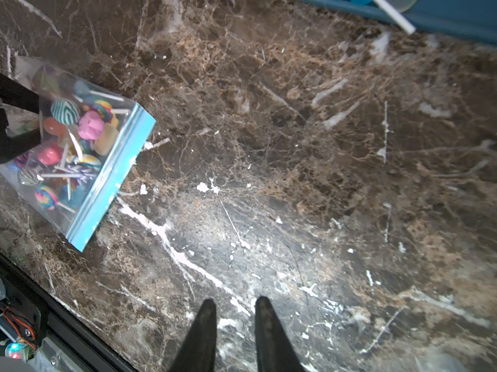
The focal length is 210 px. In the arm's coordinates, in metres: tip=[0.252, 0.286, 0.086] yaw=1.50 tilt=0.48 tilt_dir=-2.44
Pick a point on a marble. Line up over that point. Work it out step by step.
Marble: at (327, 197)
Spot straight below the gripper: (269, 246)
Offset right in the picture ≈ 0.038 m
Offset up in the picture ≈ 0.039 m
Picture right, in the arm's axes = (cos(yaw), sin(yaw)) = (cos(1.50), sin(1.50)) = (0.071, 0.997)
Picture up, in the arm's axes = (-sin(yaw), cos(yaw)) = (-0.997, 0.071)
Move = offset right · picture right + offset up · picture up = 0.038 · (0.071, 0.997) + 0.039 · (-0.997, 0.071) = (-0.036, 0.041) m
Goal = tip + move = (0.252, 0.286) + (-0.036, 0.041) = (0.216, 0.327) m
Distance to move = √((-0.036)² + 0.041²) = 0.055 m
Lined up to begin with (within 0.02 m)? 0.055 ≥ 0.02, so no
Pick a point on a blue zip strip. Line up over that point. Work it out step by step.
Blue zip strip: at (111, 177)
Spot straight below the gripper: (269, 246)
Offset right in the picture ≈ -0.159 m
Offset up in the picture ≈ 0.045 m
Picture right, in the arm's axes = (cos(yaw), sin(yaw)) = (cos(1.50), sin(1.50)) = (0.071, 0.997)
Picture up, in the arm's axes = (-sin(yaw), cos(yaw)) = (-0.997, 0.071)
Move = offset right · picture right + offset up · picture up = -0.159 · (0.071, 0.997) + 0.045 · (-0.997, 0.071) = (-0.056, -0.155) m
Goal = tip + move = (0.252, 0.286) + (-0.056, -0.155) = (0.196, 0.131) m
Distance to move = √((-0.056)² + (-0.155)²) = 0.165 m
Lined up to begin with (within 0.02 m)? 0.165 ≥ 0.02, so no
